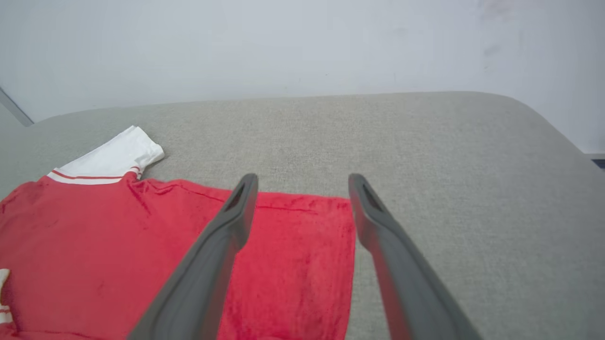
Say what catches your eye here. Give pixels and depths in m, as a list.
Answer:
- garment (117,250): 0.225 m
- white short sleeve (117,154): 0.346 m

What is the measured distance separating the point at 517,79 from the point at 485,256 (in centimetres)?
55.6

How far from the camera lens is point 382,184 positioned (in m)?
0.254

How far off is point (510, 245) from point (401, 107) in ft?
0.804

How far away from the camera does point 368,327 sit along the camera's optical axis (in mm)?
169

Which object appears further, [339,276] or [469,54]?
[469,54]

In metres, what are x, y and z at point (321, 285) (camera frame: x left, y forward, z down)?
(-0.016, 0.188, 0.097)

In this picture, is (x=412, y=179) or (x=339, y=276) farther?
(x=412, y=179)

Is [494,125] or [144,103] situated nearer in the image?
[494,125]

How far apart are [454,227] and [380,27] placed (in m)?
0.454

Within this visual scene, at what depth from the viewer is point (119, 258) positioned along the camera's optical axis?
219 millimetres

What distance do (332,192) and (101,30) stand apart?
72.0cm

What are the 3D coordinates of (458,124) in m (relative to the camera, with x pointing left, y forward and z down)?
(-0.225, 0.327, -0.061)

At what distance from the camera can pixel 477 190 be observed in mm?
240

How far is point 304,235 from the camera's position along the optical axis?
0.708ft

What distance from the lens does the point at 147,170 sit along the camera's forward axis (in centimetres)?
31.0

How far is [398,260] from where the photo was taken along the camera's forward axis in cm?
6.9

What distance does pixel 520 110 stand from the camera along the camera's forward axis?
35.5cm
